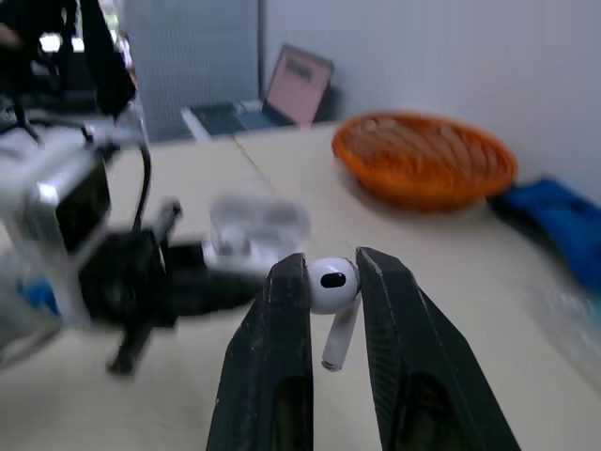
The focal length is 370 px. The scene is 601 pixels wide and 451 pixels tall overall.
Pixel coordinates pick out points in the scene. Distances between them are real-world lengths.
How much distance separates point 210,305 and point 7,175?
0.376 feet

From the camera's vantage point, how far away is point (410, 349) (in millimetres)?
62

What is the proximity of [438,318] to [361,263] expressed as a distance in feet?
0.097

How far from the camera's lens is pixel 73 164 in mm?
178

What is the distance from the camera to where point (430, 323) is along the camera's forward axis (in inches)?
2.64

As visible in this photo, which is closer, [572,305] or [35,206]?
[35,206]

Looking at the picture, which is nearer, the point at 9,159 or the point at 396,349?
the point at 396,349

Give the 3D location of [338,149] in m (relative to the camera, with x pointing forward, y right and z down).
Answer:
(0.542, 0.054, -0.114)

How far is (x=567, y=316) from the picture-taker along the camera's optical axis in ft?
1.217

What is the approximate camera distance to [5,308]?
8.08 inches

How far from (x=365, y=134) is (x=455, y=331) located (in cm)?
61.3

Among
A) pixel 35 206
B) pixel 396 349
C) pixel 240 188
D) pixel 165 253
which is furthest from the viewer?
pixel 240 188

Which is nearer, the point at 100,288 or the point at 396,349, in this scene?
the point at 396,349

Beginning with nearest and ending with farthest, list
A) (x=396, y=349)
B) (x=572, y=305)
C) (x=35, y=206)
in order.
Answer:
(x=396, y=349)
(x=35, y=206)
(x=572, y=305)

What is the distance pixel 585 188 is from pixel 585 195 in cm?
1.1

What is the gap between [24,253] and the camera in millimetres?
177

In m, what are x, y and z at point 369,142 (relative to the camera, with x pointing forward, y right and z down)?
(0.643, 0.118, -0.149)

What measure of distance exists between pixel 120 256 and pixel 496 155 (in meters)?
0.556

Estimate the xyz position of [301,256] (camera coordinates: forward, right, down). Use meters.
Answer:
(0.092, 0.000, 0.007)

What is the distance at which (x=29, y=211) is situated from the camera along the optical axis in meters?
0.159

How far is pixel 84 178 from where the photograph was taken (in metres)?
0.181

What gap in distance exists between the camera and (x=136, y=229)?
22.3 centimetres

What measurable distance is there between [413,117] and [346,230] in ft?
0.982
